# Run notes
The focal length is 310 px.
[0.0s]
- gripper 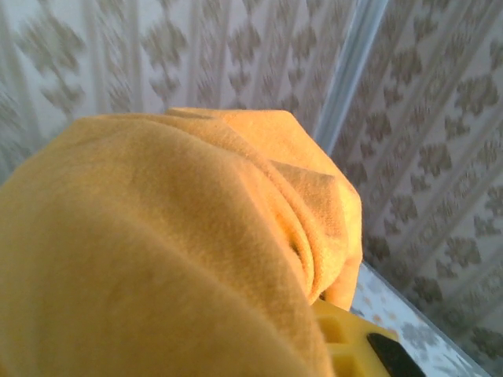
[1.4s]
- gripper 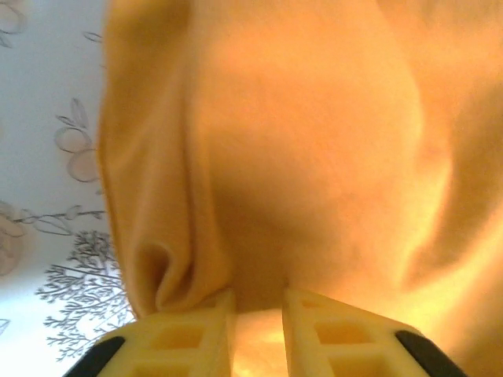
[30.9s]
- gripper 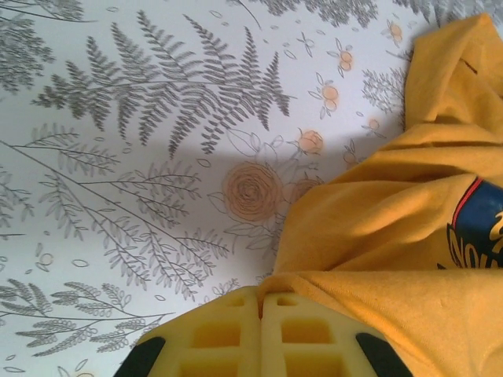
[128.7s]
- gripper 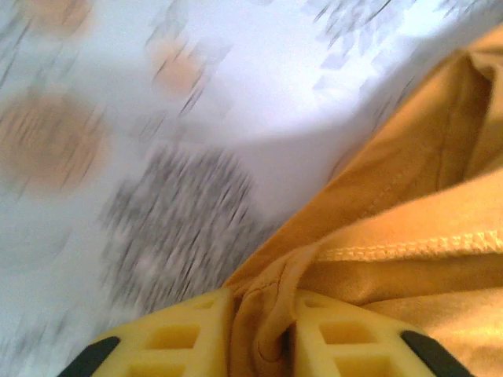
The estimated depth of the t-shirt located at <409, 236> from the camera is 8 cm.
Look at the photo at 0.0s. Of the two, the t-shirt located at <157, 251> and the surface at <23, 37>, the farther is the surface at <23, 37>.
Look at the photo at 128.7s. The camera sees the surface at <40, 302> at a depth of 9 cm.
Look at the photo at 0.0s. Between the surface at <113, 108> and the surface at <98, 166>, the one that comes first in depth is the surface at <98, 166>.
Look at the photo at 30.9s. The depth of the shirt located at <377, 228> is 15 cm.
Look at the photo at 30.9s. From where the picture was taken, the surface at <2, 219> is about 16 cm away.
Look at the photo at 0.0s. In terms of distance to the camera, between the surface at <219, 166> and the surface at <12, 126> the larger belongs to the surface at <12, 126>.
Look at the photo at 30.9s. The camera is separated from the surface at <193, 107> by 20 cm.
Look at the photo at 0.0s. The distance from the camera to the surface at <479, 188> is 56 cm.
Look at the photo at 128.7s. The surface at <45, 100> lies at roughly 9 cm from the camera.
